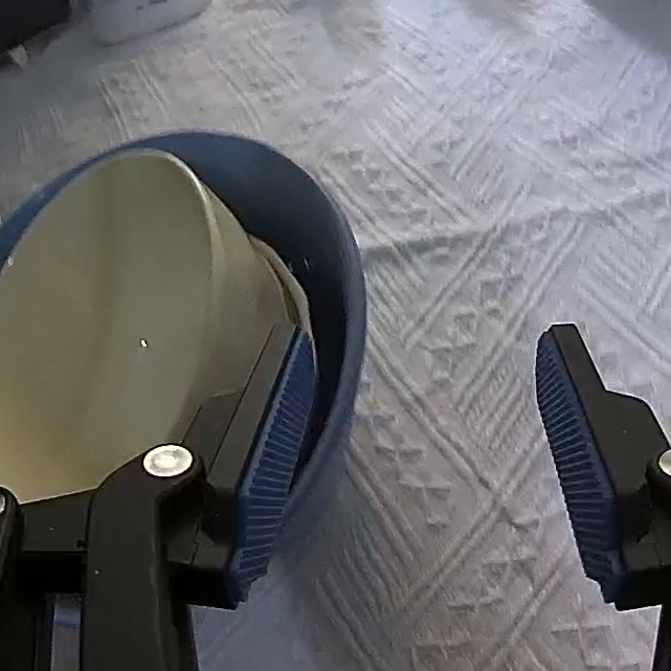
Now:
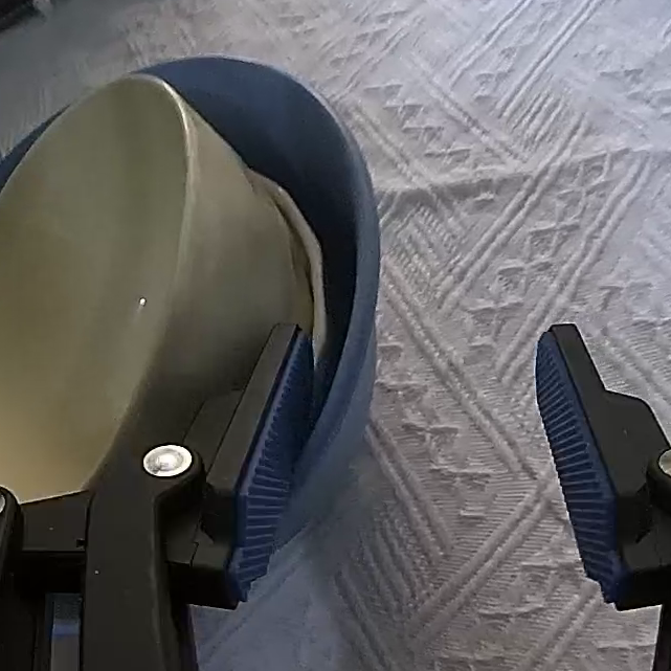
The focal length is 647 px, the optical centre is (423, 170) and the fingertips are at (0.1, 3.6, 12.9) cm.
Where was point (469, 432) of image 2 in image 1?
[432, 453]
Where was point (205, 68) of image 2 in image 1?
[201, 141]
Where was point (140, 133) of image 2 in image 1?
[158, 202]
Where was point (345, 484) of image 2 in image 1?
[328, 499]
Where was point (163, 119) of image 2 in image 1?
[180, 192]
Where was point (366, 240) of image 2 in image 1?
[353, 285]
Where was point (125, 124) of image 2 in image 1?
[137, 193]
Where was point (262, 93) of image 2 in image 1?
[251, 164]
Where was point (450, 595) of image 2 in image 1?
[422, 591]
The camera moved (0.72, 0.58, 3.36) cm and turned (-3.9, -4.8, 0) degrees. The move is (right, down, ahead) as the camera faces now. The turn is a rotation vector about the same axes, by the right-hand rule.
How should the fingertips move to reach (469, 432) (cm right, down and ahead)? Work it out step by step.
Match in image 1: (432, 453)
Lens distortion: too large to triangulate
Depth ≈ 17.6 cm
Right of the camera ≈ 1.3 cm
Down from the camera ≈ 7.6 cm
From the fingertips = (right, down, depth) - fingertips = (1.3, 7.6, 17.6) - (0.1, 3.6, 12.9) = (1.2, 4.0, 4.7) cm
Between the fingers? no
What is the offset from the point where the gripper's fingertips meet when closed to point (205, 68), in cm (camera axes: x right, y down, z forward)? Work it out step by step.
Match in image 1: (201, 141)
Lens distortion: small
With the camera's turn undone = (201, 141) rotated by (3.9, 4.8, 0) degrees = (259, 98)
Shift in x = 259 - 205 = 54 px
Pixels from centre = 259 - 423 = -164 px
Depth = (focal length · move right - pixels from centre · move ahead) / shift = (647 · 0.72 - (-164) · 3.36) / 54 = (465.84 - (-551.04)) / 54 = 1016.88 / 54 = 18.8 cm
Right of the camera ≈ -6.7 cm
Down from the camera ≈ -3.1 cm
From the fingertips = (right, down, depth) - fingertips = (-6.7, -3.1, 18.8) - (0.1, 3.6, 12.9) = (-6.8, -6.7, 5.9) cm
Between the fingers? no
